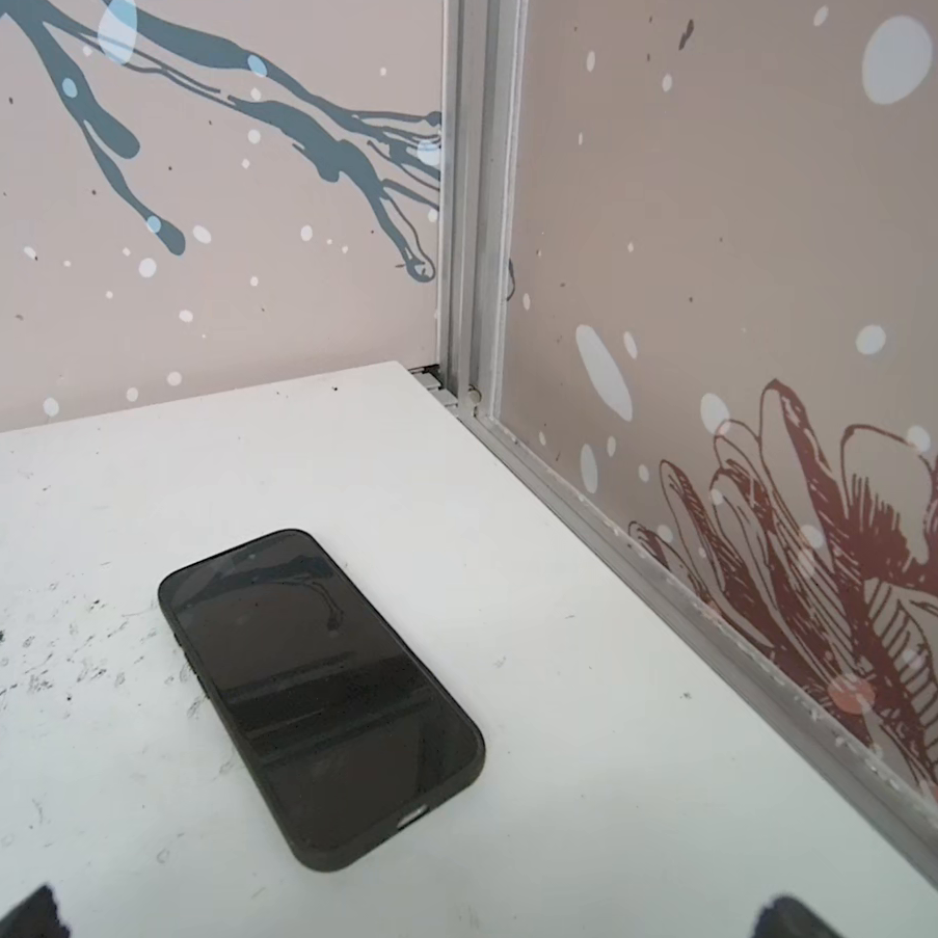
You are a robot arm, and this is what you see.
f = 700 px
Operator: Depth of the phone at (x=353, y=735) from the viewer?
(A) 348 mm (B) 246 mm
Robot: (B) 246 mm
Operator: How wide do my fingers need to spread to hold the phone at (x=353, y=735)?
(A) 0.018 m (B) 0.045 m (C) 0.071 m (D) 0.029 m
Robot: (C) 0.071 m
